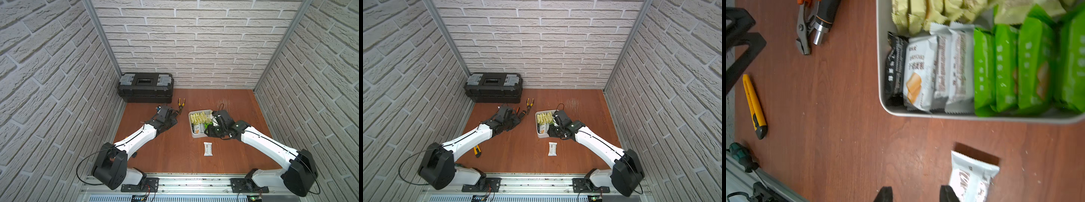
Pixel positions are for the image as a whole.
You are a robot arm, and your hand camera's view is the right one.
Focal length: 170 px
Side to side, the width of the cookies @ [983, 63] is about 19 mm.
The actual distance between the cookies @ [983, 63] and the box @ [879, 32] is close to 119 mm.
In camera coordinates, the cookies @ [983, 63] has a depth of 153 mm.
